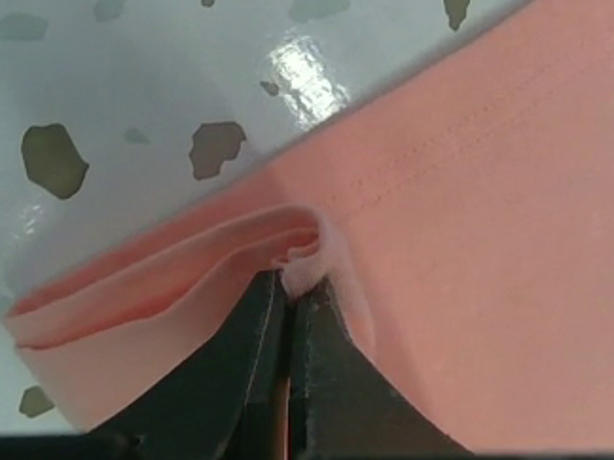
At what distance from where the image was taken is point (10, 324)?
0.626 ft

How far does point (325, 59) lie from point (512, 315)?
0.093 m

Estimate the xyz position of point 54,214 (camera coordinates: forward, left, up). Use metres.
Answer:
(0.185, 0.062, 0.004)

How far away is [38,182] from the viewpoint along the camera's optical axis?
18.2 centimetres

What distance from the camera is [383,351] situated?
21.2 cm

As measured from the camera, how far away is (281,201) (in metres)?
0.193

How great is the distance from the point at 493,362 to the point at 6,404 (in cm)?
13.5

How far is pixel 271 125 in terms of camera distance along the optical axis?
0.187 meters

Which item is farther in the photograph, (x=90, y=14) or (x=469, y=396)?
(x=469, y=396)

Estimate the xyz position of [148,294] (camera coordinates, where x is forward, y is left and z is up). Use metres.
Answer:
(0.188, 0.039, -0.016)

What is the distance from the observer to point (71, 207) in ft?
0.607

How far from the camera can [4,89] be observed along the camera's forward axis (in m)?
0.174

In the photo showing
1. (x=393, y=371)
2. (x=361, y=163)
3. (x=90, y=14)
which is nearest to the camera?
(x=90, y=14)

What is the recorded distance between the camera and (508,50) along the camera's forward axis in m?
0.191

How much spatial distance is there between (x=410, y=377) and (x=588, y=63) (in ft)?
0.334

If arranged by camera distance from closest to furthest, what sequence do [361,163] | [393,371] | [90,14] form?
[90,14]
[361,163]
[393,371]

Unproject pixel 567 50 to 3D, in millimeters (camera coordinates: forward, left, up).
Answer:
(193, -70, 49)

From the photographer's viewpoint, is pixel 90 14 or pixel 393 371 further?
pixel 393 371

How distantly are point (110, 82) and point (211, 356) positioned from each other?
0.323 feet

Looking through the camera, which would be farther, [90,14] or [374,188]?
[374,188]

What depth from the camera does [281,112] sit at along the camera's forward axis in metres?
0.186

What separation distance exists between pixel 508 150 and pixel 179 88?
9.0 cm
